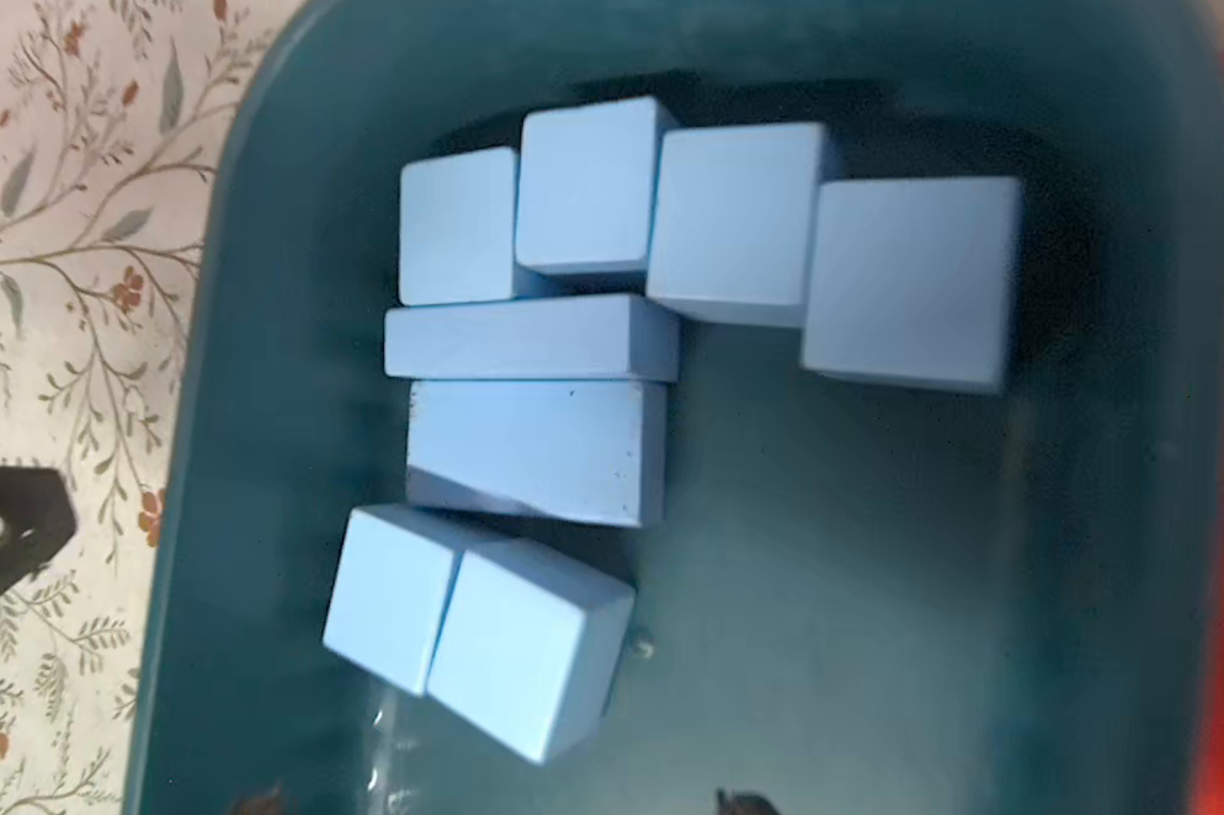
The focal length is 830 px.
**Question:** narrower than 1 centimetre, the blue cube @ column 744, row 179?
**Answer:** no

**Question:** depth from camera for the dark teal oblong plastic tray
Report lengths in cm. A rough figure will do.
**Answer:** 16 centimetres

